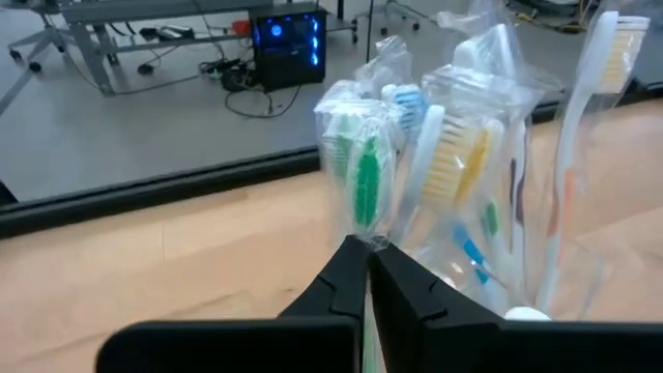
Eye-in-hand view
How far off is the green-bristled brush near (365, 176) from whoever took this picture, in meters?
0.104 m
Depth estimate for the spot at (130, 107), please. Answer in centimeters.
210.3 cm
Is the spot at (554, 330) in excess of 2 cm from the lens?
Yes
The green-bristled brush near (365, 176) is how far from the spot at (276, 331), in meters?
0.073 m
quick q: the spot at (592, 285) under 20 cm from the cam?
No
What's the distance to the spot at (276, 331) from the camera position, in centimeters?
3.5 cm
